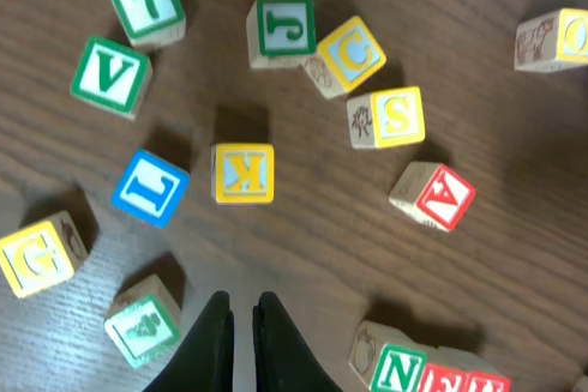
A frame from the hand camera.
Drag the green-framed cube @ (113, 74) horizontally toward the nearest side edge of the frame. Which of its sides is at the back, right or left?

Right.

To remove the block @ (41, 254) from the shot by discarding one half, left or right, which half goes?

Left.

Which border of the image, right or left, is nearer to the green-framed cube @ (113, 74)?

Left.

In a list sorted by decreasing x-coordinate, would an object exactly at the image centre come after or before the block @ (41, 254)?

Before.

